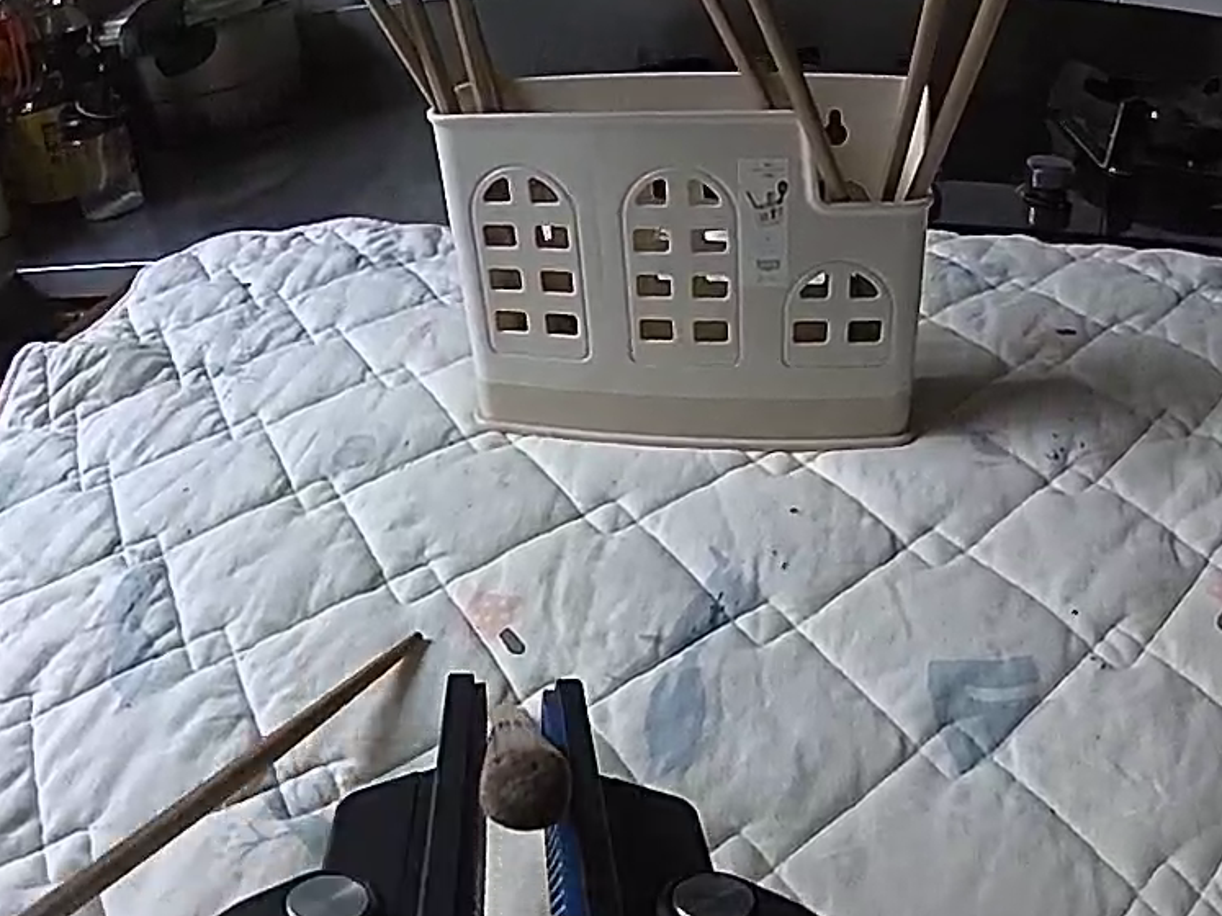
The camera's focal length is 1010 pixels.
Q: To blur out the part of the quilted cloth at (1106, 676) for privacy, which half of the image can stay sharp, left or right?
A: left
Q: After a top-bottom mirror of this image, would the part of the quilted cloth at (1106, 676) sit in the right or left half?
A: right
